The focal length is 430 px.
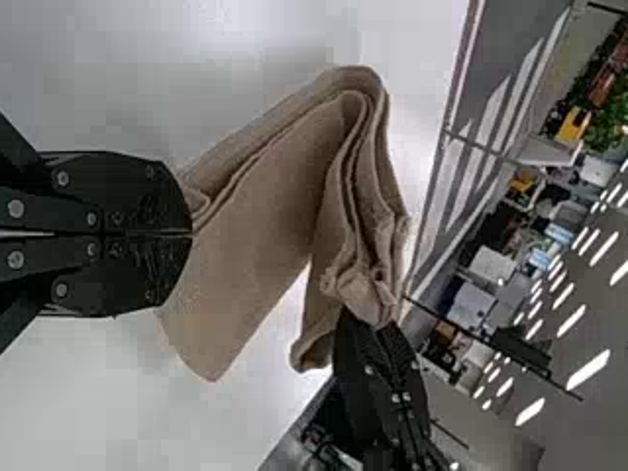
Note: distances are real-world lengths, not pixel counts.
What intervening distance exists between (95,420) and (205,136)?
21.2cm

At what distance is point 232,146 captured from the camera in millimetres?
263

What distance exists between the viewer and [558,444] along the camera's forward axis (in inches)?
224.98

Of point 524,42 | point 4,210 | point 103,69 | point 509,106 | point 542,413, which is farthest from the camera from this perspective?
point 542,413

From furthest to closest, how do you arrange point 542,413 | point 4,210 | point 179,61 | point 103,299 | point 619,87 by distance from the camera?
point 619,87 > point 542,413 > point 179,61 > point 103,299 > point 4,210

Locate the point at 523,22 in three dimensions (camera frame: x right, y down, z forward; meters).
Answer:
(1.930, -1.968, 3.793)

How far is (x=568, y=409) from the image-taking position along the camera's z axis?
6031mm

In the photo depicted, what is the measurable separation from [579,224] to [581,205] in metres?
0.46

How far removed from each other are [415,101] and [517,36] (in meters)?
4.16

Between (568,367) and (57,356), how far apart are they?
810.8cm

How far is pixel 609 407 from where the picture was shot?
498.3 centimetres

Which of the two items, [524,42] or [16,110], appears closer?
[16,110]

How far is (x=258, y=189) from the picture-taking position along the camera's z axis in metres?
0.28

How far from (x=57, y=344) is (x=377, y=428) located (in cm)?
18.6

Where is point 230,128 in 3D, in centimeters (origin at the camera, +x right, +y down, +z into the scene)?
(-5.1, -6.7, 26.6)

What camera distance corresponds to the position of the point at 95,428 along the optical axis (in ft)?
1.00

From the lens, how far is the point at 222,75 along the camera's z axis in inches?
9.46

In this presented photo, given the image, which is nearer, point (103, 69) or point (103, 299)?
point (103, 299)

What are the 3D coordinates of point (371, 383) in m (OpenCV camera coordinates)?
(0.035, 0.089, 0.254)

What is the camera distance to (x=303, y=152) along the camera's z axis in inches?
11.50

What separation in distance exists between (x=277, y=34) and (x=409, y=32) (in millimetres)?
187

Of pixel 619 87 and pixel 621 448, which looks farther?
pixel 619 87

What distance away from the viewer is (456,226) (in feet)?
20.54
